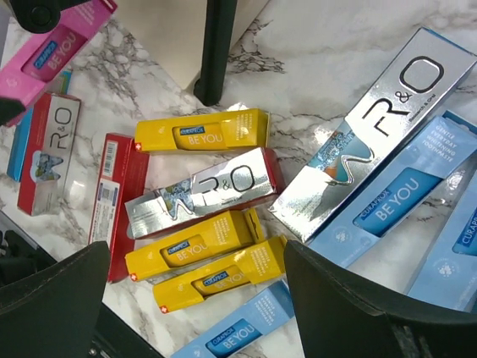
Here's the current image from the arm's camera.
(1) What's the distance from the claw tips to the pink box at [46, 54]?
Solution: The pink box at [46, 54] lies roughly 28.9 cm from the fingertips.
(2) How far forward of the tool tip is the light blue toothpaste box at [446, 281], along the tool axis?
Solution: Depth-wise, along the approach, the light blue toothpaste box at [446, 281] lies in front of the fingers by 3.3 cm.
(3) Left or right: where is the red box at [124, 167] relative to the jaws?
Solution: With respect to the fingers, the red box at [124, 167] is located on the left.
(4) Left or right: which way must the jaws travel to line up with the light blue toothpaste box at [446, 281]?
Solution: Relative to my fingers, the light blue toothpaste box at [446, 281] is on my right.
